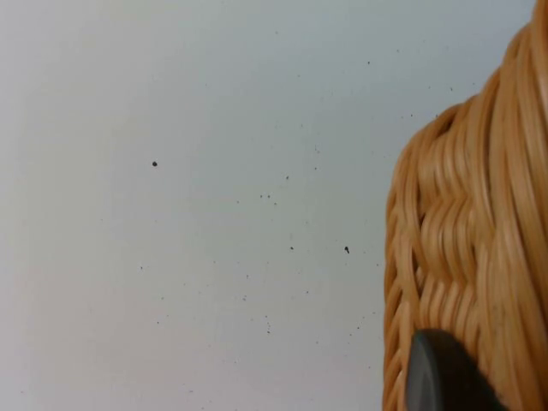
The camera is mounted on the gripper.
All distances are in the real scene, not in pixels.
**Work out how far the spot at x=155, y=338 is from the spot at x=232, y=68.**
0.149 m

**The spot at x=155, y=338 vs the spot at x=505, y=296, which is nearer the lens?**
the spot at x=505, y=296

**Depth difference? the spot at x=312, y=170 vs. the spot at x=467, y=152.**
0.187 m

